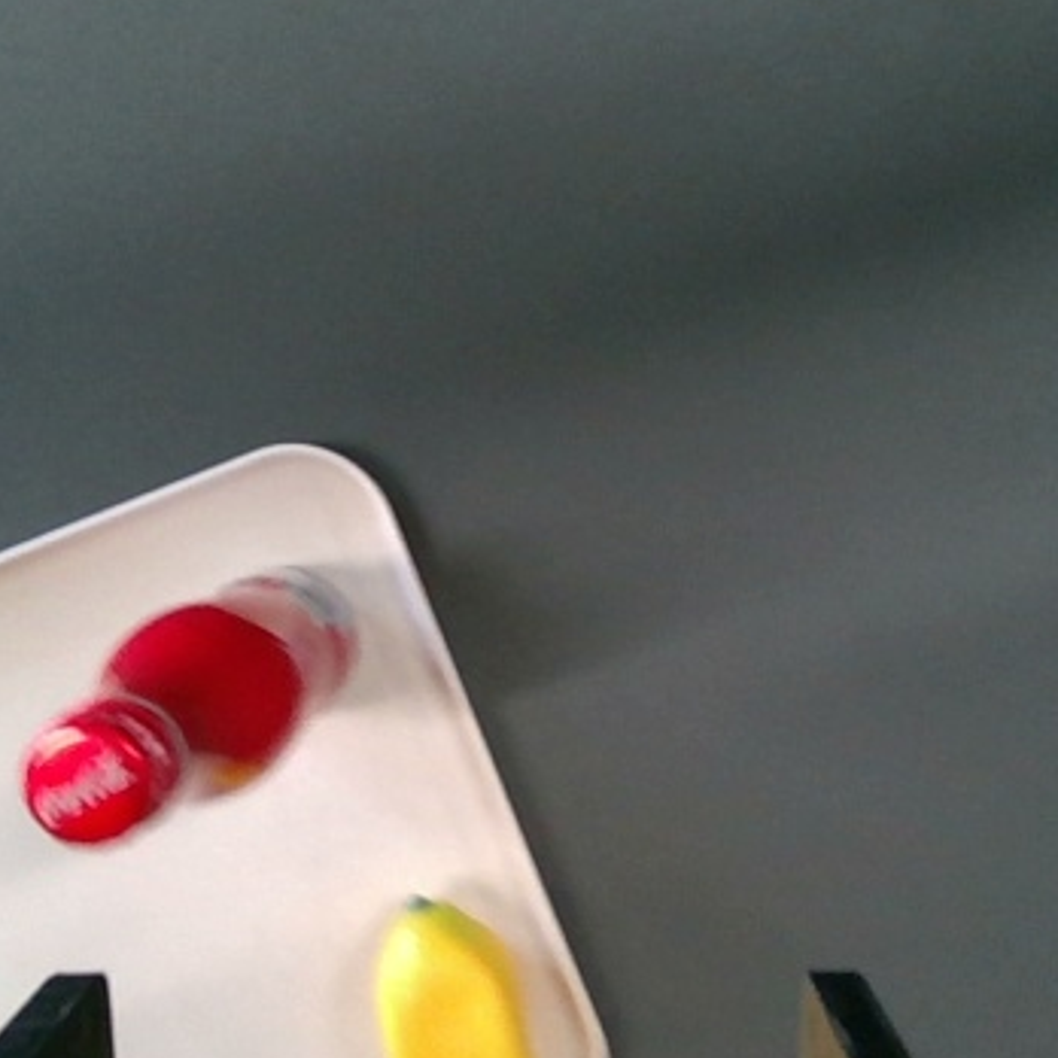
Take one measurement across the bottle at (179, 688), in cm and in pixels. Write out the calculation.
True size: about 4.6 cm
Opposite edges: (146, 622), (229, 788)
Apparent size = sqrt((229 - 146)^2 + (788 - 622)^2) = 186 px
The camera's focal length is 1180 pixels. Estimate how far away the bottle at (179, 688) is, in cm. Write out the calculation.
Depth = focal length * true size / apparent size = 1180 * 4.6 / 186 = 29.2 cm
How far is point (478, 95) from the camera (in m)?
0.39
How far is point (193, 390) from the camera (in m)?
0.40
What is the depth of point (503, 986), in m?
0.38
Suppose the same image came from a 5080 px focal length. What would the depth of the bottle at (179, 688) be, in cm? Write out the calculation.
Depth = focal length * true size / apparent size = 5080 * 4.6 / 186 = 125.6 cm
